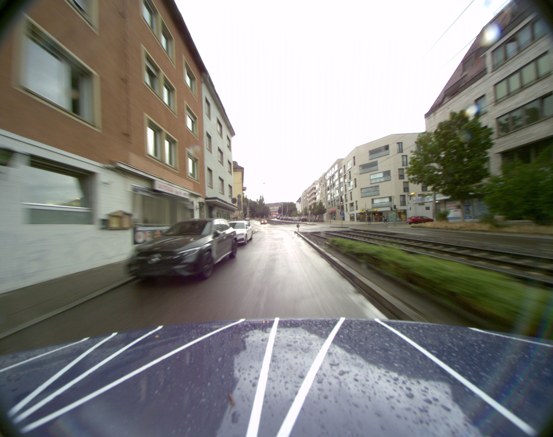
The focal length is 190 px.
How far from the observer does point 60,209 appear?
5516 mm

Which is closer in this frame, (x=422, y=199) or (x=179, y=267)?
(x=179, y=267)

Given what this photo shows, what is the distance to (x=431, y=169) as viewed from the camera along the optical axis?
58.1 feet

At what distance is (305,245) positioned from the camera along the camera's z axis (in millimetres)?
11603

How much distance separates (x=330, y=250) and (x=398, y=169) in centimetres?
4263

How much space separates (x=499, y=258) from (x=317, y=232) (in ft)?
47.5

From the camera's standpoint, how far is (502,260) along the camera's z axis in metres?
7.05

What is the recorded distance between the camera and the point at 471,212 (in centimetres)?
2129

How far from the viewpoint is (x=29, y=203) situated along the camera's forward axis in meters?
5.04

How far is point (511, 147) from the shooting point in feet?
55.3

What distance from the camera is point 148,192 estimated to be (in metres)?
8.89

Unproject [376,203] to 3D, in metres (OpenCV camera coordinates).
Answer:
(22.80, -3.99, 44.96)

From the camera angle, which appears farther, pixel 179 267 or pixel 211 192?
pixel 211 192

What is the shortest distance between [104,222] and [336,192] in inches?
2631

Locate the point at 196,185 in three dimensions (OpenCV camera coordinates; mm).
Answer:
(-5865, -2536, 14111)

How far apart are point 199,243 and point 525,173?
61.2 ft

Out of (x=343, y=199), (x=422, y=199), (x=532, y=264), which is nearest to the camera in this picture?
(x=532, y=264)

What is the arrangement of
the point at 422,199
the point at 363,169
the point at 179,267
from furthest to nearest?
the point at 363,169, the point at 422,199, the point at 179,267

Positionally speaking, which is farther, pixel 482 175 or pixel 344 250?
pixel 482 175

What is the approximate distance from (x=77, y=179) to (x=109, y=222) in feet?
5.14

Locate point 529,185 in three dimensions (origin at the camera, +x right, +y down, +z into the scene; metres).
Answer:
(15.01, -2.10, 11.59)

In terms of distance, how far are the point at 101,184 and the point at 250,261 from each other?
18.8 ft

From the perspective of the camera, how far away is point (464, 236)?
44.9ft
